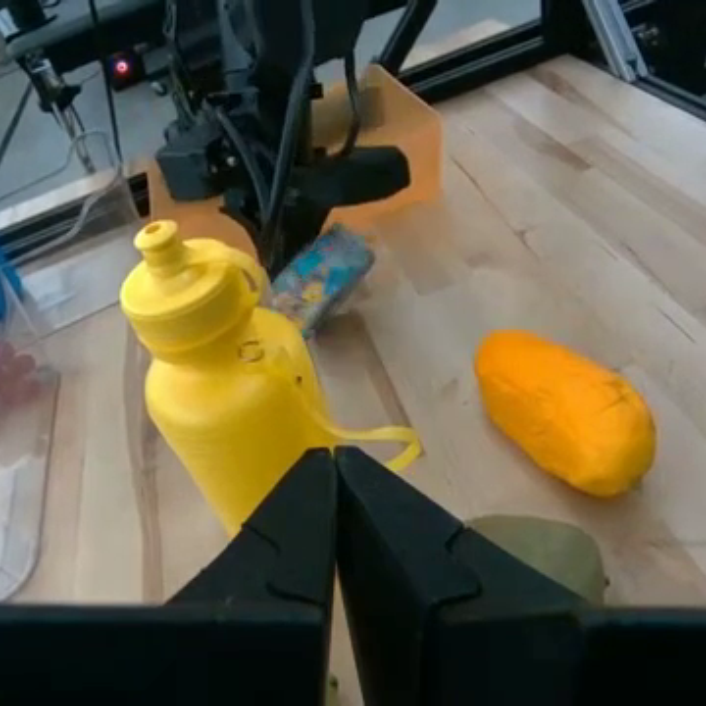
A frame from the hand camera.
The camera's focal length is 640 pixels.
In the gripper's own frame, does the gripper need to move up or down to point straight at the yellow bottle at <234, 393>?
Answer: down
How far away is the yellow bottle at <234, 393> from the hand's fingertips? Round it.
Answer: 14 cm
